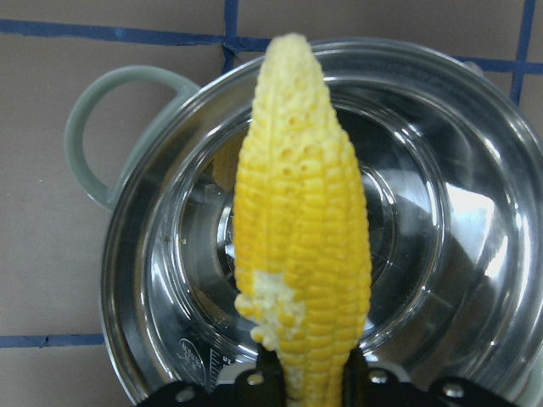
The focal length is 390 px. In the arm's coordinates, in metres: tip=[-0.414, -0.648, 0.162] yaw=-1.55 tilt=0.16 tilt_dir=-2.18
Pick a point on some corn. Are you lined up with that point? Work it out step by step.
Corn: at (302, 242)
Going straight down, the gripper lands at: (304, 345)
Gap right in the picture ≈ -0.006 m
Gap up in the picture ≈ 0.051 m
Picture right, in the arm's axes = (cos(yaw), sin(yaw)) = (cos(-1.55), sin(-1.55)) = (0.021, -1.000)
Picture up, in the arm's axes = (-sin(yaw), cos(yaw)) = (1.000, 0.021)
Move = gap right · picture right + gap up · picture up = -0.006 · (0.021, -1.000) + 0.051 · (1.000, 0.021) = (0.051, 0.007) m
Goal = tip + move = (-0.414, -0.648) + (0.051, 0.007) = (-0.363, -0.641) m
Length of the move = √(0.051² + 0.007²) = 0.051 m
Lined up (within 0.02 m)? 0.051 ≥ 0.02, so no
